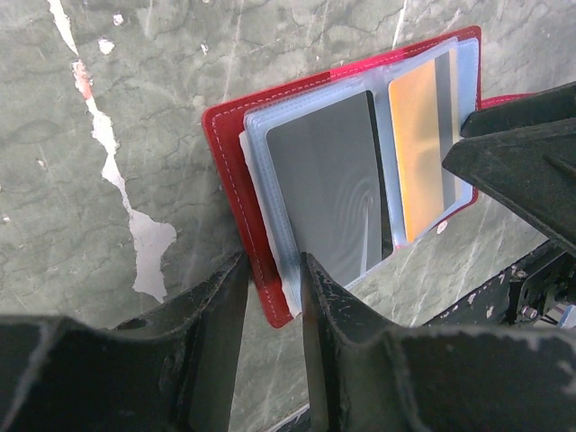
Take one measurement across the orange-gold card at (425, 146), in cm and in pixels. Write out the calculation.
Real size ≈ 8.6 cm
Endpoints: (422, 64), (428, 228)
Size in pixels = √((428 − 422)² + (228 − 64)²) = 164 px
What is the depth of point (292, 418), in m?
0.204
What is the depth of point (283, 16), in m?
0.130
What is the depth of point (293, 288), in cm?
15.9
